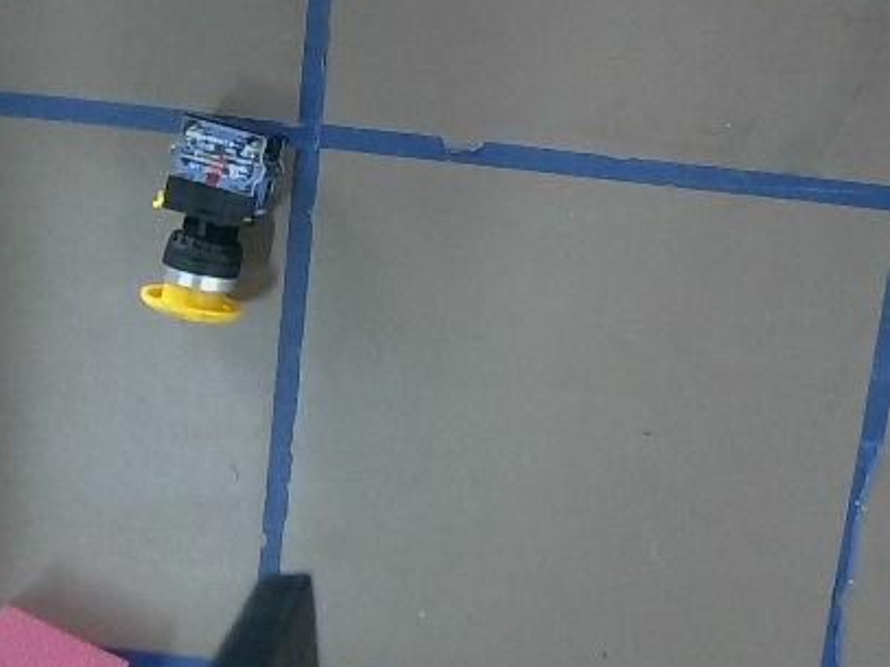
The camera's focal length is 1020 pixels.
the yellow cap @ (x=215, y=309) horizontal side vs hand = left
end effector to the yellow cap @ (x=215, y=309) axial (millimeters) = 233
